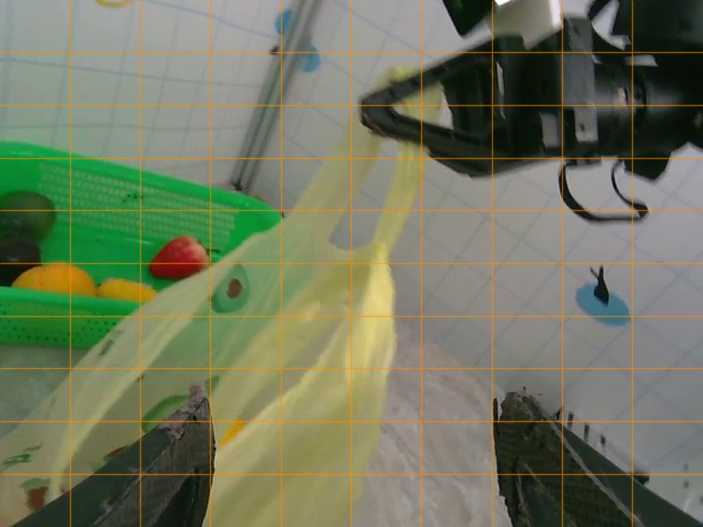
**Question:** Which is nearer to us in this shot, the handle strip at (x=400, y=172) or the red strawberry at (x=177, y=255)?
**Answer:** handle strip

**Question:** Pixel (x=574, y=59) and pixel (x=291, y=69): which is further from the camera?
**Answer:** pixel (x=291, y=69)

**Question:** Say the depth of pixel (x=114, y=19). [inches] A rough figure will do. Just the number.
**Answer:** 21

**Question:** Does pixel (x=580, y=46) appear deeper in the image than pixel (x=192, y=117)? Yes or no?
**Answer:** no

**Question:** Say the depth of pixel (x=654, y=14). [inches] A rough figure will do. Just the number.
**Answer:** 10

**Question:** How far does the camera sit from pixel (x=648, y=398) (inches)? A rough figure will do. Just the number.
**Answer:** 28

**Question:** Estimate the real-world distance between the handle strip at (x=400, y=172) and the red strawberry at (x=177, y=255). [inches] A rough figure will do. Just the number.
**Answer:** 16

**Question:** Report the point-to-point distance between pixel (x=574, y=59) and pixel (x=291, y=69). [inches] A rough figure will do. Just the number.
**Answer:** 27

